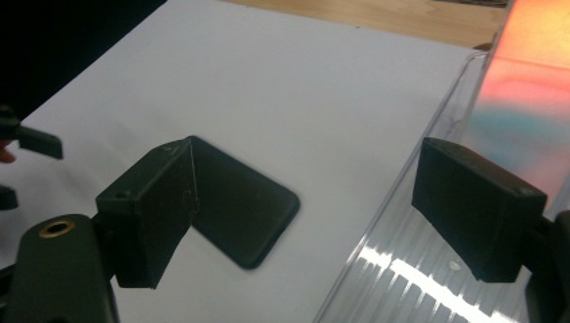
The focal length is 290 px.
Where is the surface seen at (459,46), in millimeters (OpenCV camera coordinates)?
(187, -123, 310)

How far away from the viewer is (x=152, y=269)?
71 mm

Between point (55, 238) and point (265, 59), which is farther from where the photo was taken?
point (265, 59)

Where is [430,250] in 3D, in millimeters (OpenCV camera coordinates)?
(107, 65, 212)

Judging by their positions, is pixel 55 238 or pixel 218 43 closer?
pixel 55 238

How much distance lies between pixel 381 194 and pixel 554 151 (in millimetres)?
122

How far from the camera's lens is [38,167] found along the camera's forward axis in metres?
0.395

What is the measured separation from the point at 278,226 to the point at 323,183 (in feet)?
0.186

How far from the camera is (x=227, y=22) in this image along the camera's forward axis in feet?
1.531

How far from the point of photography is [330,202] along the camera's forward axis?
255 mm

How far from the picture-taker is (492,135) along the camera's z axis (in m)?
0.219

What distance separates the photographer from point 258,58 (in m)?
0.394

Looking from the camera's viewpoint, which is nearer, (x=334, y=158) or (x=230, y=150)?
(x=334, y=158)

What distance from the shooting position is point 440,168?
89 millimetres

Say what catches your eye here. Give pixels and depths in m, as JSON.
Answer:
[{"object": "shimmering case", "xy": [523, 81], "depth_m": 0.198}]

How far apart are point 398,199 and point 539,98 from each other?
0.382ft

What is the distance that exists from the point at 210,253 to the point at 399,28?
0.358 meters

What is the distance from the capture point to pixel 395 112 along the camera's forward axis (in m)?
0.286
